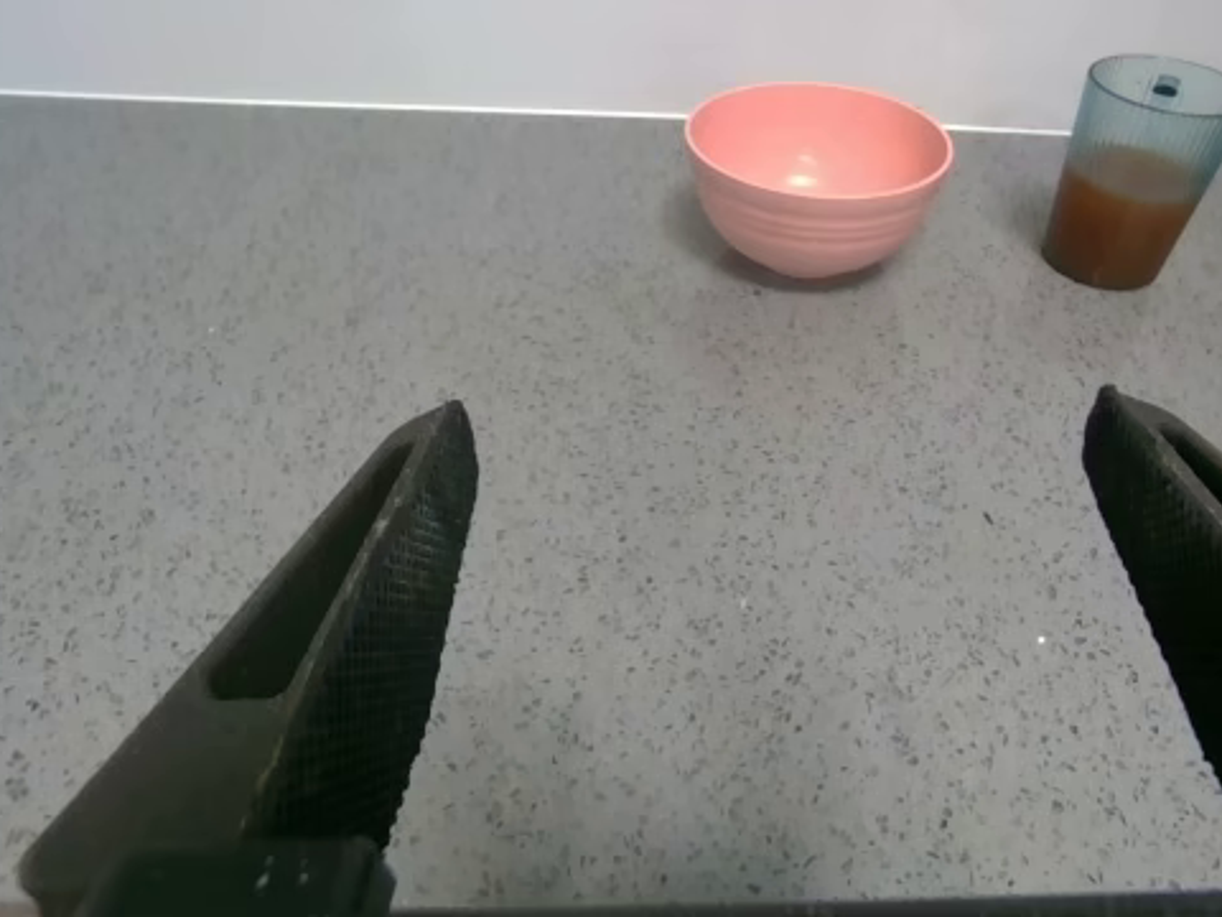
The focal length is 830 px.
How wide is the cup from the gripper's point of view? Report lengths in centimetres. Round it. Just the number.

7

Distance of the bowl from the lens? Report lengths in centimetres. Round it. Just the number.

52

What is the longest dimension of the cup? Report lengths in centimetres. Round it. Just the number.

13

